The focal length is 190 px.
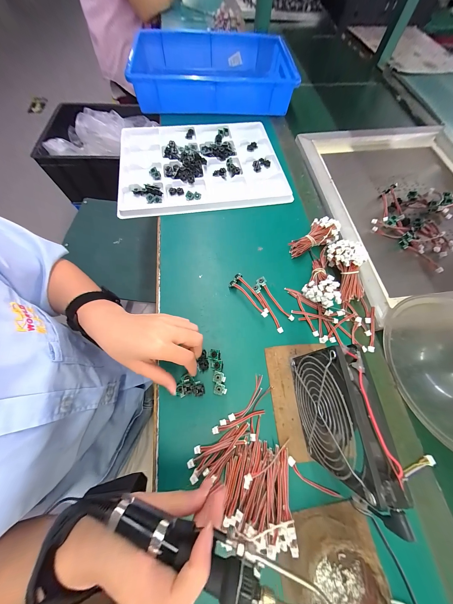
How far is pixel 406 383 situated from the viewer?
0.899 ft

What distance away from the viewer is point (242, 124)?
1.709 ft

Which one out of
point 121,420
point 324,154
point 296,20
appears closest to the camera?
point 121,420

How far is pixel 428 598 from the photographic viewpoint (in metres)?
0.20

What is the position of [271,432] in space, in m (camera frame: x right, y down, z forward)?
(0.059, 0.173, 0.256)

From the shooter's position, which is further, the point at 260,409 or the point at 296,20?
the point at 296,20

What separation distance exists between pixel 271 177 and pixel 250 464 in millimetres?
535

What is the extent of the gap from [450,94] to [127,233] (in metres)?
1.37

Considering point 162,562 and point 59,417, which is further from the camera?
point 59,417

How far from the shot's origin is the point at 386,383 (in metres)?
0.29

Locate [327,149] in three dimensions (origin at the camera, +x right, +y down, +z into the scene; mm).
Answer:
(265, -404, 509)

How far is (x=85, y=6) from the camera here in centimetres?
79.7

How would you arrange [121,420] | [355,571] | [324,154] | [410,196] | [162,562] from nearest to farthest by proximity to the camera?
1. [162,562]
2. [355,571]
3. [121,420]
4. [410,196]
5. [324,154]

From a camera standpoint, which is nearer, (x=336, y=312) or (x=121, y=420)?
(x=336, y=312)

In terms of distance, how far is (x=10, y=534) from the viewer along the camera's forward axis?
0.21 metres

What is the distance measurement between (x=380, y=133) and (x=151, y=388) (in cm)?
86.5

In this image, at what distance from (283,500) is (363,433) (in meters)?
0.14

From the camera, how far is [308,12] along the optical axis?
36.99 inches

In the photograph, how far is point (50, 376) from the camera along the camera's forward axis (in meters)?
0.21

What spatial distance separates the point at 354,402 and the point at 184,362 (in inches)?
6.83

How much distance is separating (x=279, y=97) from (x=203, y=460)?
799 mm

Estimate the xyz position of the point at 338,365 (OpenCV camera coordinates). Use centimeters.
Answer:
(10.7, 6.1, 18.4)

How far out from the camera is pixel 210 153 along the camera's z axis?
17.69 inches
